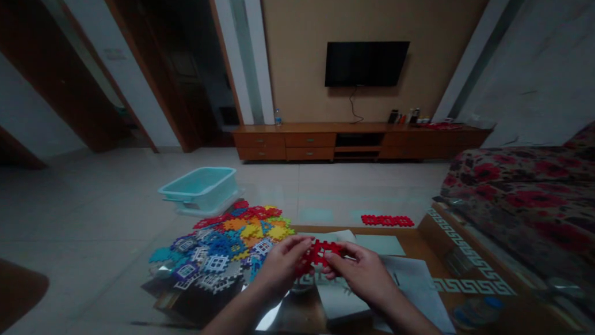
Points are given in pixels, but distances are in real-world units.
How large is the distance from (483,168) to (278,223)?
1126mm

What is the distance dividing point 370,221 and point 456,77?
2182 millimetres

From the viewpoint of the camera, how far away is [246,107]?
80.80 inches

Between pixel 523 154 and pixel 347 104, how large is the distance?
1470 mm

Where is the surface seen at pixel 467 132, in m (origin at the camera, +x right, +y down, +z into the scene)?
(1.774, -0.470, 1.849)

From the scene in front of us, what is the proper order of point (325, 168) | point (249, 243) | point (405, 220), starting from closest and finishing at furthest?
point (249, 243), point (405, 220), point (325, 168)

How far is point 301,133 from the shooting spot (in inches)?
71.25

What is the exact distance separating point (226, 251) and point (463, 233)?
2.639 ft

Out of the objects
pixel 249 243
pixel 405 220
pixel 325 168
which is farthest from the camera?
pixel 325 168

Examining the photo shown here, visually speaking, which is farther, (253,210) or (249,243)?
(253,210)

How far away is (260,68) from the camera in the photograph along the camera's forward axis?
1807mm

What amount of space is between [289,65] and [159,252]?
2017 millimetres

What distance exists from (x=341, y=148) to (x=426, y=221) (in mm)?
1239

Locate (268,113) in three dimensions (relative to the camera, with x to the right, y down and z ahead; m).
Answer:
(-0.304, -0.766, 2.043)

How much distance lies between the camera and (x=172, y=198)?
59.7 centimetres

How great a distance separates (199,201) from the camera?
611 mm

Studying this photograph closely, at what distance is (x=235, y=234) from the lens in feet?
1.676

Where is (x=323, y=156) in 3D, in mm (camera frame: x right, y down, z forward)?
(288, -155, 1925)

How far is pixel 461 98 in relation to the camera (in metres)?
1.822

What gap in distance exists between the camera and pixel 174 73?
7.343ft

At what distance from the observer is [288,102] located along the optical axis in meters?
2.004

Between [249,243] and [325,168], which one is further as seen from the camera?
[325,168]
